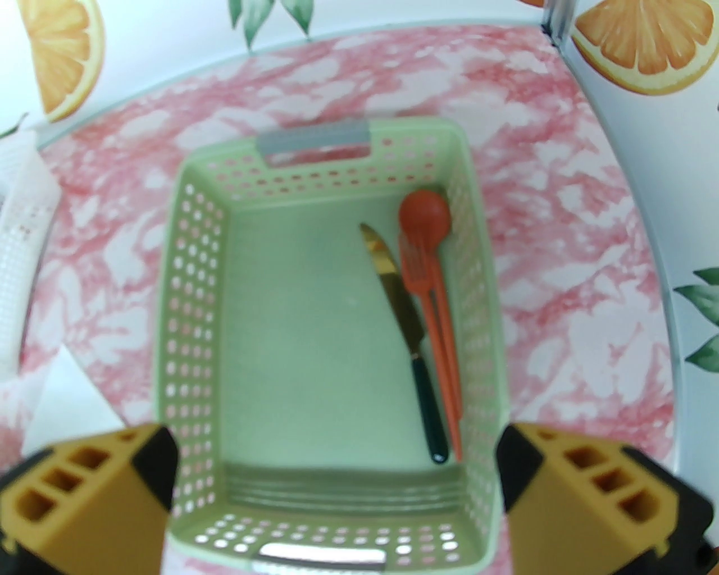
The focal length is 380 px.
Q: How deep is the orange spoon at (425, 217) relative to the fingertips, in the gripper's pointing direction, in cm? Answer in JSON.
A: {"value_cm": 20.9}
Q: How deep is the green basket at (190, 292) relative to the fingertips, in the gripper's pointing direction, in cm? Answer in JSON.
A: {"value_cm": 17.5}
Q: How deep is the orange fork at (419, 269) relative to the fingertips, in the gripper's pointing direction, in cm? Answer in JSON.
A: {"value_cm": 19.2}
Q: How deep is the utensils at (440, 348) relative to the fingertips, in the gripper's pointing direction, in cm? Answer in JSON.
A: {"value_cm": 14.8}
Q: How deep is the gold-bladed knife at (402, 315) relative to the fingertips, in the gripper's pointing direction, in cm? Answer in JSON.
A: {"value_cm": 17.1}
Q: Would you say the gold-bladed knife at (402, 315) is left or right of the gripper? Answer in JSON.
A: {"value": "right"}
